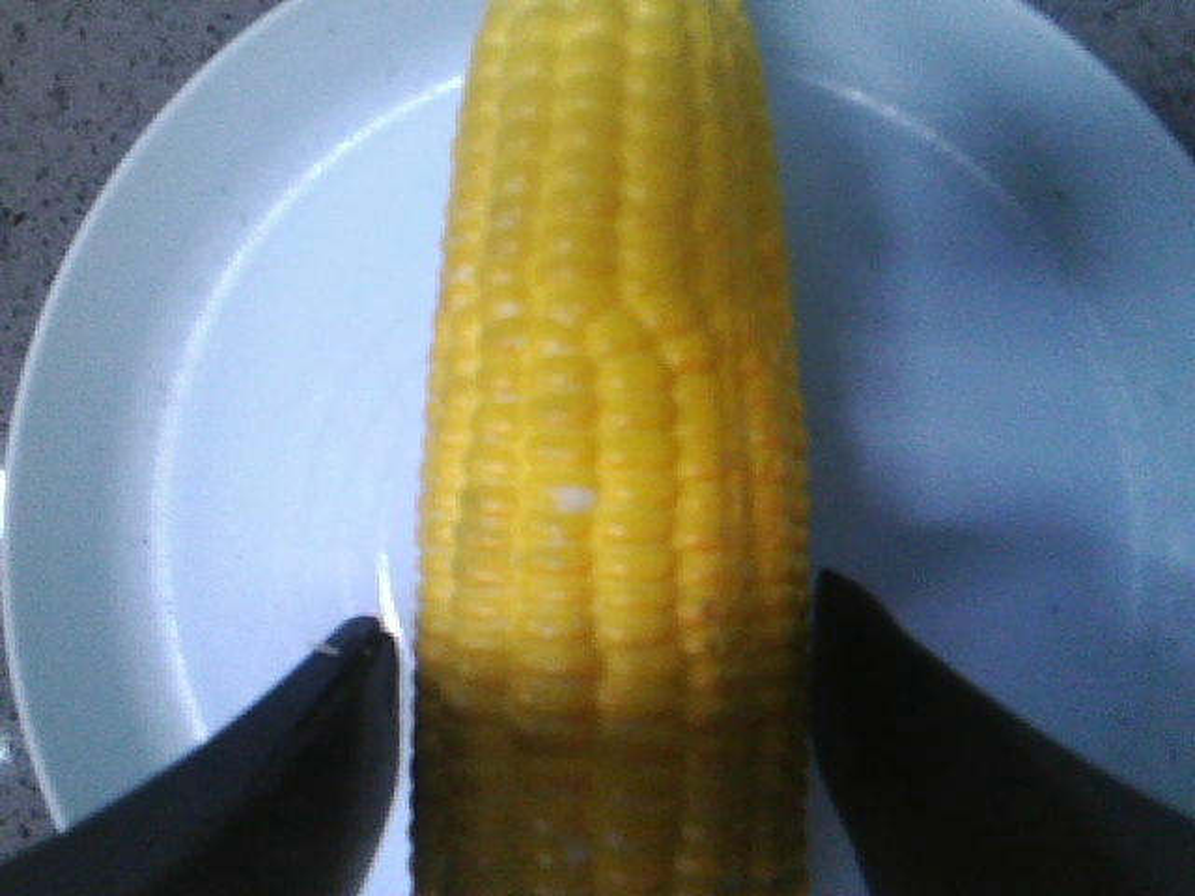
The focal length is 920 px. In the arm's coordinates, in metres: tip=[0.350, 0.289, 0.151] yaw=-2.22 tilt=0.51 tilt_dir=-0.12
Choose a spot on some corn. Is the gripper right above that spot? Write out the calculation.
Corn: at (617, 374)
Going straight down, the gripper lands at: (615, 678)
Offset right in the picture ≈ 0.009 m
Offset up in the picture ≈ 0.034 m
Picture right, in the arm's axes = (cos(yaw), sin(yaw)) = (cos(-2.22), sin(-2.22)) = (-0.605, -0.797)
Picture up, in the arm's axes = (-sin(yaw), cos(yaw)) = (0.797, -0.605)
Move = offset right · picture right + offset up · picture up = 0.009 · (-0.605, -0.797) + 0.034 · (0.797, -0.605) = (0.022, -0.028) m
New position = tip + move = (0.350, 0.289) + (0.022, -0.028) = (0.372, 0.261) m
Distance to move = √(0.022² + (-0.028)²) = 0.036 m
Lined up (within 0.02 m)? 0.036 ≥ 0.02, so no
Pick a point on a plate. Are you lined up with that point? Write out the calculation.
Plate: at (245, 374)
Going straight down, the gripper lands at: (615, 678)
Offset right in the picture ≈ -0.068 m
Offset up in the picture ≈ 0.045 m
Picture right, in the arm's axes = (cos(yaw), sin(yaw)) = (cos(-2.22), sin(-2.22)) = (-0.605, -0.797)
Picture up, in the arm's axes = (-sin(yaw), cos(yaw)) = (0.797, -0.605)
Move = offset right · picture right + offset up · picture up = -0.068 · (-0.605, -0.797) + 0.045 · (0.797, -0.605) = (0.077, 0.027) m
New position = tip + move = (0.350, 0.289) + (0.077, 0.027) = (0.427, 0.316) m
Distance to move = √(0.077² + 0.027²) = 0.082 m
Lined up (within 0.02 m)? 0.082 ≥ 0.02, so no
